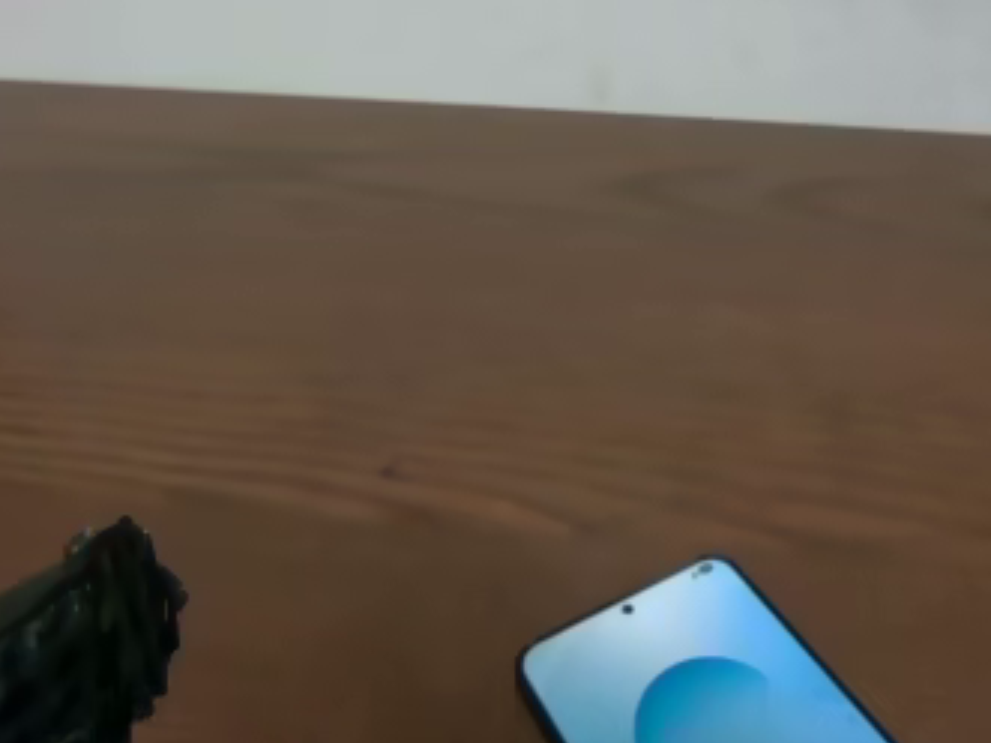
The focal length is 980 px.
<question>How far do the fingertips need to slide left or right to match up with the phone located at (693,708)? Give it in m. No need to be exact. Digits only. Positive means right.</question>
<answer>0.02</answer>
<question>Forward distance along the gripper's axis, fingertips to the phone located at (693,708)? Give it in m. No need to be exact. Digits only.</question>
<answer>0.11</answer>
